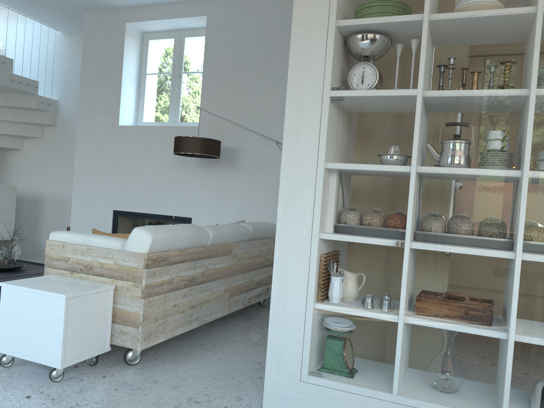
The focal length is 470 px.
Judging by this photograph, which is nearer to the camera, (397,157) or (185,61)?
(397,157)

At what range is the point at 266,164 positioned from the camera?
194 inches

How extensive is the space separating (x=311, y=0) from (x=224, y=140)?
2920 millimetres

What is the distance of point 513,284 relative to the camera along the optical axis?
1957mm

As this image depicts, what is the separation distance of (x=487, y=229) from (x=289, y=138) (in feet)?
3.28

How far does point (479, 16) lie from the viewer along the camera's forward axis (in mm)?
2026

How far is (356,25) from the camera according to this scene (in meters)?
2.23

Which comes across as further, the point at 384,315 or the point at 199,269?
the point at 199,269

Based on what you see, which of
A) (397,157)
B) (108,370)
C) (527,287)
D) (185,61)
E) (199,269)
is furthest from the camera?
(185,61)

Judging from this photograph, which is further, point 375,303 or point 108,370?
point 108,370

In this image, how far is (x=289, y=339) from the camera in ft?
7.64

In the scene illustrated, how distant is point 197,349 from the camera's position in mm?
3272

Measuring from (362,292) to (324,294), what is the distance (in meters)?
0.18

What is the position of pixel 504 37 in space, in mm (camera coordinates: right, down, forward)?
(981, -726, 1988)

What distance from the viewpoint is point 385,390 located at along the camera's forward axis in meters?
2.16

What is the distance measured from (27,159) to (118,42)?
2533 millimetres

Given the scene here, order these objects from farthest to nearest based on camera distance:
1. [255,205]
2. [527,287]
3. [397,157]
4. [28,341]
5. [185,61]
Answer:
[185,61]
[255,205]
[28,341]
[397,157]
[527,287]

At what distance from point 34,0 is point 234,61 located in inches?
104

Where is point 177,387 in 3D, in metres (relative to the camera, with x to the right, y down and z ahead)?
(-0.52, 0.98, 2.61)

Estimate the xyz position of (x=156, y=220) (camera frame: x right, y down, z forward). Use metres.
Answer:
(-1.33, 0.12, 5.47)

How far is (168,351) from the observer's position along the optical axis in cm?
317

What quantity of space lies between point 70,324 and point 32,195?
16.7ft

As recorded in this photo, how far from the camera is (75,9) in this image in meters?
5.80
